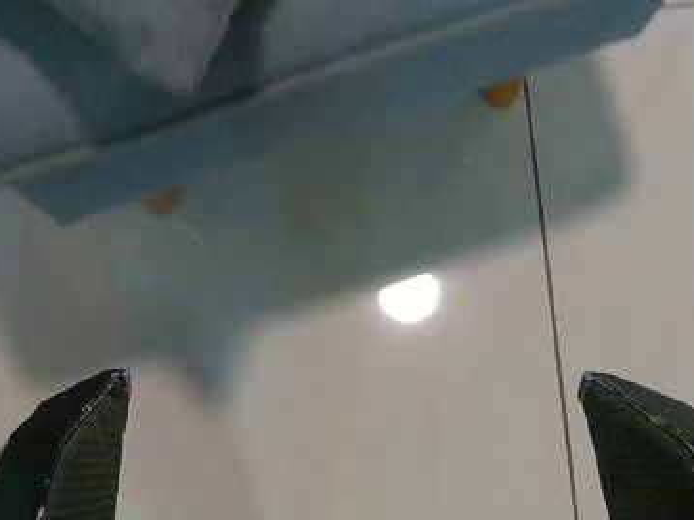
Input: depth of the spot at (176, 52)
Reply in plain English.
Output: Maybe 323 mm.
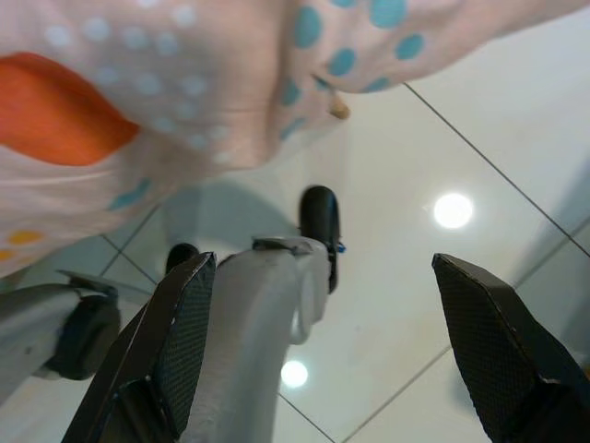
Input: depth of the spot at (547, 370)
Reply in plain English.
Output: Maybe 68 mm.
